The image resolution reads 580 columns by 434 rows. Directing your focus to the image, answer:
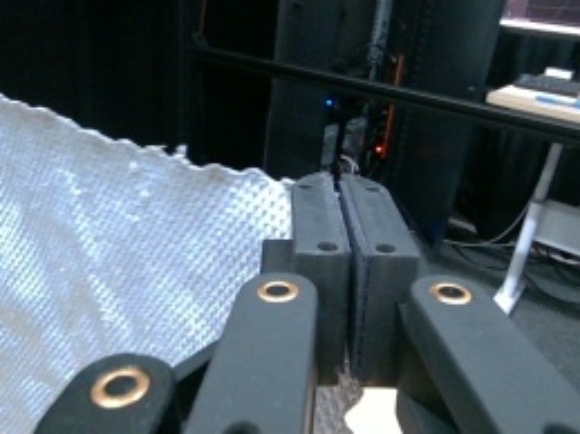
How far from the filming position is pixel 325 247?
0.283ft

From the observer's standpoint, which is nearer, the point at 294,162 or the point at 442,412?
the point at 442,412

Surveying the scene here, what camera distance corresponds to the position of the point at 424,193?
1775 mm

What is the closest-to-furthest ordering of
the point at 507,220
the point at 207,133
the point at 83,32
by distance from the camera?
the point at 83,32, the point at 207,133, the point at 507,220

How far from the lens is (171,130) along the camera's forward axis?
1600 millimetres

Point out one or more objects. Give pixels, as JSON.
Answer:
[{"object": "cloth", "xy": [77, 267]}]

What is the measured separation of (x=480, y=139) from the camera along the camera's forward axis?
189.4 cm

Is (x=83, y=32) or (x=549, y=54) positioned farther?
(x=549, y=54)

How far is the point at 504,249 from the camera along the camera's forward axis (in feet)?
6.33

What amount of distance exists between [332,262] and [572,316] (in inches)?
71.30

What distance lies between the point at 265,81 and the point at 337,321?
59.70 inches

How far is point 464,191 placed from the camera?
2030 mm

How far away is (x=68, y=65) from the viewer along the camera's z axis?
1327mm

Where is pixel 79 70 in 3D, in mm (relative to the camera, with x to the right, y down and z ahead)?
(-591, -413, 1356)

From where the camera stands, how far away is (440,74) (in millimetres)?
1693

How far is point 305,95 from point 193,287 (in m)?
1.46

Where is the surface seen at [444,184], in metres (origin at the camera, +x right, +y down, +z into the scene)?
(0.515, -0.109, 1.612)

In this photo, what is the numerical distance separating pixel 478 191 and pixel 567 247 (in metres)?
0.53
